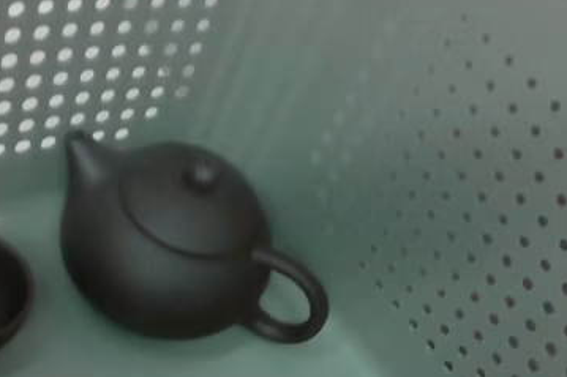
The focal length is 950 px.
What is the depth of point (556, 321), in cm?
30.4
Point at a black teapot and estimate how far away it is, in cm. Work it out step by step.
Pixel: (168, 253)
Endpoints: (191, 338), (201, 149)
Apparent size = sqrt((201 - 191)**2 + (338 - 149)**2) = 189 px
True size ~ 7.1 cm
Distance from the camera = focal length * true size / apparent size = 950 * 7.1 / 189 = 35.7 cm
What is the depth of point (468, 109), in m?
0.306
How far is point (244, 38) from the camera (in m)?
0.354
